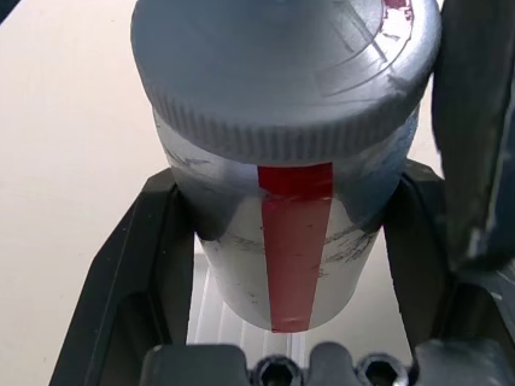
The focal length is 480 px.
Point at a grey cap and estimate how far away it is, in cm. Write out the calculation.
Position in the image: (285, 39)
Edge pixels: (132, 44), (438, 44)
Size in the image = 438 - 132 = 306 px
Physical size ≈ 5.1 cm
Distance from the camera = focal length · physical size / size in the image = 480 · 5.1 / 306 = 8.0 cm
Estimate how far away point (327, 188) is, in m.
0.087
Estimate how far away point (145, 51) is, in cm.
7.9
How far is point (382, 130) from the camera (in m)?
0.077
